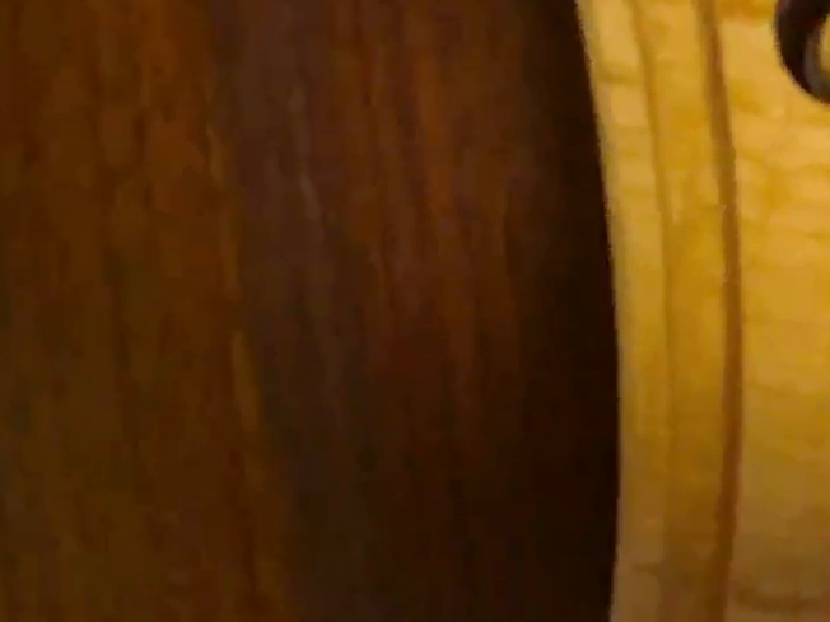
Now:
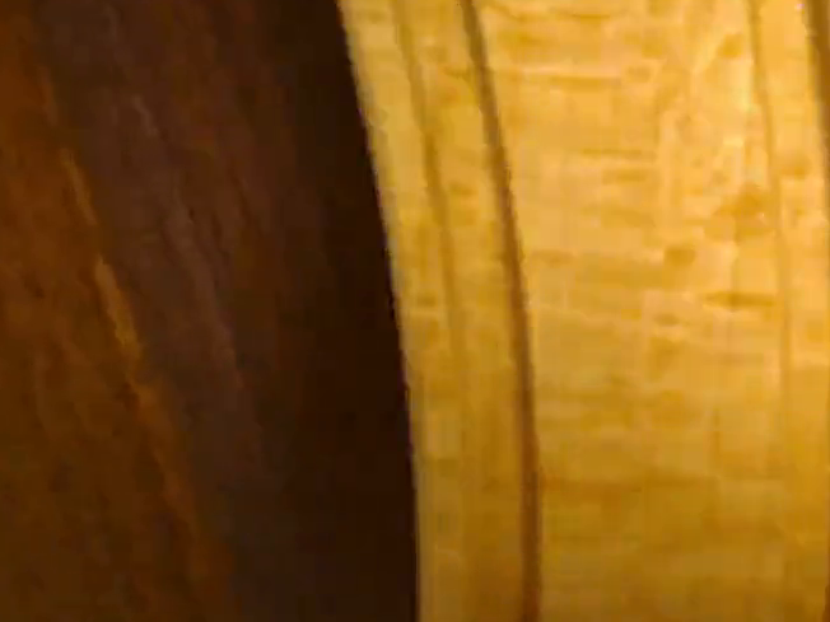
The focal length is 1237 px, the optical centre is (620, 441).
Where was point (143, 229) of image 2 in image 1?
[285, 304]
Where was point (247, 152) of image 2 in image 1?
[405, 249]
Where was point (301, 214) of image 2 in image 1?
[446, 321]
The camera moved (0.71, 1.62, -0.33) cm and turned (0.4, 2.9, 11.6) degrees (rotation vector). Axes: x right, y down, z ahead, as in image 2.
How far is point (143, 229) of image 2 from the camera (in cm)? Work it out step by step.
Same point in image 1: (285, 304)
Lens distortion: small
Without the rotation = (285, 304) rotated by (-0.4, -2.9, -11.6) degrees = (197, 388)
Parallax in y = 388 - 229 = 159 px
Pixels from centre = 388 - 441 = -53 px
Depth = (focal length * move down - pixels from centre * move ahead) / parallax = (1237 * 1.62 - (-53) * (-0.33)) / 159 = (2003.94 - 17.49) / 159 = 1986.45 / 159 = 12.5 cm
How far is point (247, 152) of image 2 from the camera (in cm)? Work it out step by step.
Same point in image 1: (405, 249)
Lens distortion: small
Without the rotation = (405, 249) rotated by (-0.4, -2.9, -11.6) degrees = (307, 310)
Parallax in y = 310 - 152 = 158 px
Pixels from centre = 310 - 441 = -131 px
Depth = (focal length * move down - pixels from centre * move ahead) / parallax = (1237 * 1.62 - (-131) * (-0.33)) / 158 = (2003.94 - 43.23) / 158 = 1960.71 / 158 = 12.4 cm
